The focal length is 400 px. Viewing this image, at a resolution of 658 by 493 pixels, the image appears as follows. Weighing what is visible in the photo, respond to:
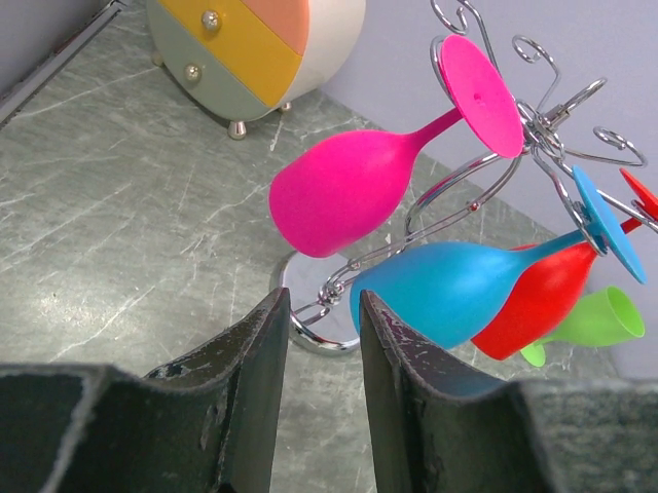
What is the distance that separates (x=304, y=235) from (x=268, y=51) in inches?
10.74

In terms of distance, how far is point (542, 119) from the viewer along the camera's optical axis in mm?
287

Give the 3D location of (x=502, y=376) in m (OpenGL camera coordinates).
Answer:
(0.273, -0.200, -0.626)

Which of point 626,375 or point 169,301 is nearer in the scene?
point 169,301

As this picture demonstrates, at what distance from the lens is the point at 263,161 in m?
0.590

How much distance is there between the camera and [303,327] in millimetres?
462

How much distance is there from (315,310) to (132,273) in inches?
8.02

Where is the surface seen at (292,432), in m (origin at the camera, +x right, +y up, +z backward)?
(-0.036, -0.189, -0.412)

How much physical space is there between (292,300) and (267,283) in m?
0.039

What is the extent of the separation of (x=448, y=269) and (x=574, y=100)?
0.142m

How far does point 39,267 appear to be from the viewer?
366 mm

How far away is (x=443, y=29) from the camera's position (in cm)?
65.1

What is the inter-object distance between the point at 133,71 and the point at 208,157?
16.1cm

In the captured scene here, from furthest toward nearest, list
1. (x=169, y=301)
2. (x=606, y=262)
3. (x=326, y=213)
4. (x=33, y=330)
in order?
(x=606, y=262) → (x=169, y=301) → (x=33, y=330) → (x=326, y=213)

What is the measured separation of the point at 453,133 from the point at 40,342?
29.78 inches

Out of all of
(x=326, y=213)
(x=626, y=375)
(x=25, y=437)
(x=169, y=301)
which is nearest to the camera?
(x=25, y=437)

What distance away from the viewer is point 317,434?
0.424 metres

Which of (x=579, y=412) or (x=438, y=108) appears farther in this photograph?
(x=438, y=108)

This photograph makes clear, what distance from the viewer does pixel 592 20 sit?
0.611m

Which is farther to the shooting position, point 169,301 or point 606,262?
point 606,262

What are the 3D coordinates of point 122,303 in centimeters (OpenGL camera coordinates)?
(-20.0, -5.3, -38.8)

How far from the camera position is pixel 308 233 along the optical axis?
0.996ft

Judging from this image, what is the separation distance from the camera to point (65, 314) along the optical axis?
357 millimetres
